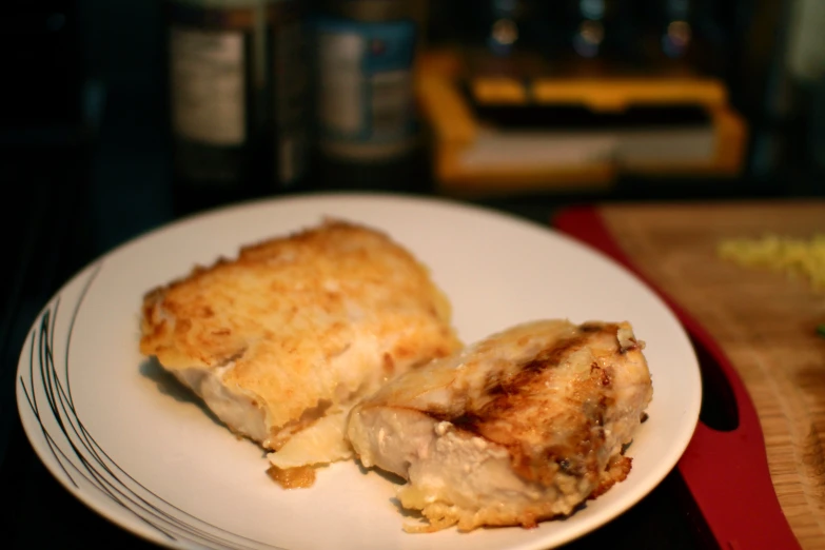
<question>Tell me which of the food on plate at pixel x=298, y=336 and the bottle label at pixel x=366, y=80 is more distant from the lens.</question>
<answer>bottle label</answer>
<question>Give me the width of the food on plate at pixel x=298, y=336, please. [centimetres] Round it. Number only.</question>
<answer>11</answer>
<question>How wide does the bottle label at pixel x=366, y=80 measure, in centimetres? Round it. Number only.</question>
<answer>5</answer>
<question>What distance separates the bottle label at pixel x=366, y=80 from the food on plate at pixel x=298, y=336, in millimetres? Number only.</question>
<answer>241</answer>
